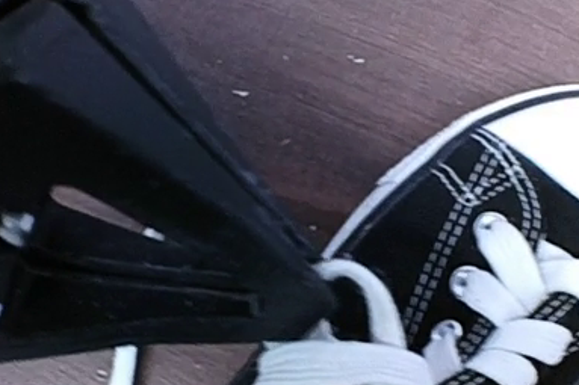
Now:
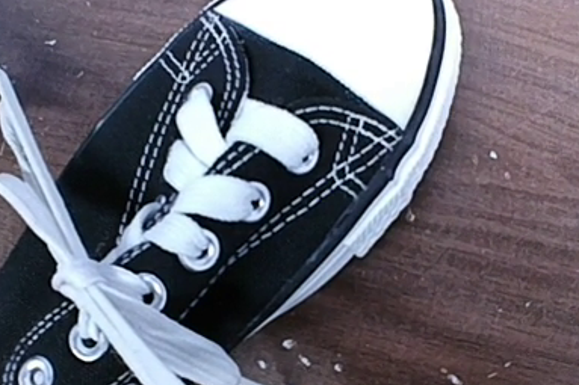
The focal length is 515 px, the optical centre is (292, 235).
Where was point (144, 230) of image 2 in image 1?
[462, 359]
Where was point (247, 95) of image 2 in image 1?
[545, 238]
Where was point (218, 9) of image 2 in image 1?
[495, 133]
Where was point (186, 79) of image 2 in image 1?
[472, 202]
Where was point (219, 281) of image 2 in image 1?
out of view
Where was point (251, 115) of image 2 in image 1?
[568, 266]
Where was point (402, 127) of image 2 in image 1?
out of view
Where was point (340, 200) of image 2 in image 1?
out of view
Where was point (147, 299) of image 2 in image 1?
out of view
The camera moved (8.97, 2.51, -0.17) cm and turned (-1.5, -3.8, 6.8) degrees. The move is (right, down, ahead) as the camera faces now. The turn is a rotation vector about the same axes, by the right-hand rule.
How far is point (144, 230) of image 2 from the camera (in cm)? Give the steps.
Same point in image 1: (462, 359)
Lens distortion: too large to triangulate
Depth by eye ≈ 12.0 cm
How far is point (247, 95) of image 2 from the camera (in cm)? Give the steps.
Same point in image 1: (545, 238)
Lens distortion: too large to triangulate
Depth by eye ≈ 12.8 cm
